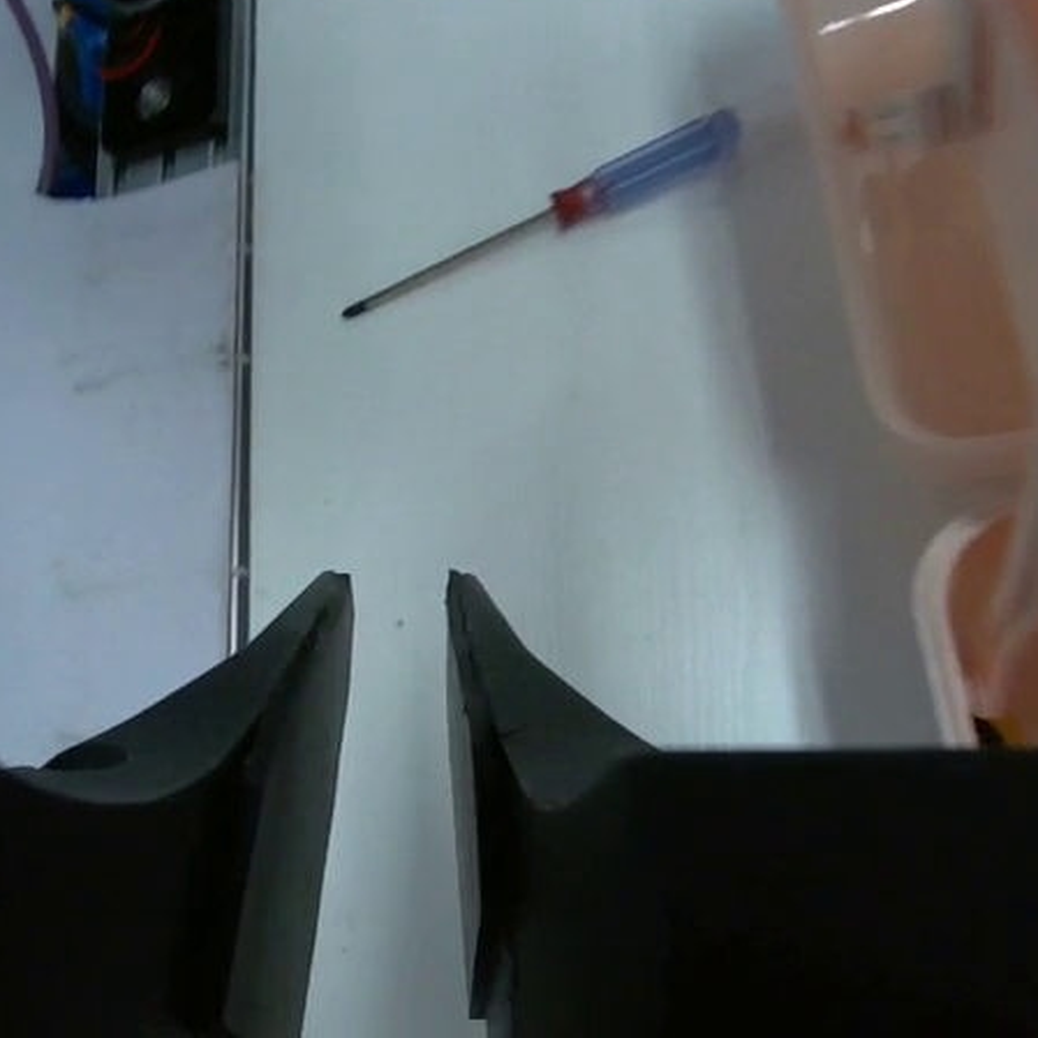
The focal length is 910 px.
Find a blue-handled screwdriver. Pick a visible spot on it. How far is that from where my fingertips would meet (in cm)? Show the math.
Where the fingertips would meet: at (396, 597), depth ≈ 14.9 cm
Blue-handled screwdriver: at (703, 142), depth ≈ 33.7 cm
Ahead = object depth - fingertip depth = 33.7 - 14.9 = 18.8 cm
Right of the fingertips ≈ 10.7 cm
Down from the fingertips ≈ -14.9 cm
Distance = √(ahead² + right² + down²) = √(18.8² + 10.7² + (-14.9)²) = 26.3 cm
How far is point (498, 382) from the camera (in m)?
0.356
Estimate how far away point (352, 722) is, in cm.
34.9
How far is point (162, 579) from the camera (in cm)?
39.4
